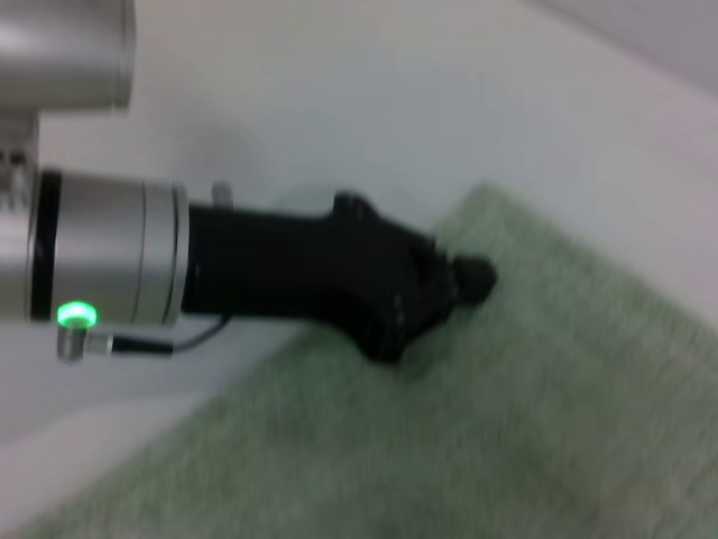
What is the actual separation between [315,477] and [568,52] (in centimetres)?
29.8

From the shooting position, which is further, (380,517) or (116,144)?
(116,144)

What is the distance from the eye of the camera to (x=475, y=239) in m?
0.340

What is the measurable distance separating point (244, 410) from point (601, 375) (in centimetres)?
15.5

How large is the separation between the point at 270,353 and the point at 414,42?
0.234 meters

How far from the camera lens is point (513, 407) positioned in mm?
287

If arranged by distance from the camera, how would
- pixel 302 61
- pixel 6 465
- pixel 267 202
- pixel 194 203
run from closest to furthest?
pixel 194 203 → pixel 6 465 → pixel 267 202 → pixel 302 61

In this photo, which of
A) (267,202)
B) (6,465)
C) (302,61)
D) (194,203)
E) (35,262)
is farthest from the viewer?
(302,61)

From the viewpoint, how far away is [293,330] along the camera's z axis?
1.073 ft

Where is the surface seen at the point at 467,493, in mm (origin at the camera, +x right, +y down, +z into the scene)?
(40, 87, 268)

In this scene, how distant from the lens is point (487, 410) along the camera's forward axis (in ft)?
0.943

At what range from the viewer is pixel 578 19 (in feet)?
1.367

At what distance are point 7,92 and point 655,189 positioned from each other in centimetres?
29.2

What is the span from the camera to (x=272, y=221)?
0.273 m

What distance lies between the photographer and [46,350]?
0.336 meters

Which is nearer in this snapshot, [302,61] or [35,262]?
[35,262]

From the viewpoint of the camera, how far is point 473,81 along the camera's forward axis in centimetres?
41.2

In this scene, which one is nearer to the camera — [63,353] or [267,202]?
[63,353]

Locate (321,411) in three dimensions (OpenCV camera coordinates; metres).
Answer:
(-0.020, 0.061, 0.295)

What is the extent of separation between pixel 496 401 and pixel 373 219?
0.310ft

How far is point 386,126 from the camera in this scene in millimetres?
398

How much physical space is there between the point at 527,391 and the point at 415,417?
0.161 feet

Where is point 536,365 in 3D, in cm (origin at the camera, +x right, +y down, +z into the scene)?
(7.4, 4.1, 29.7)
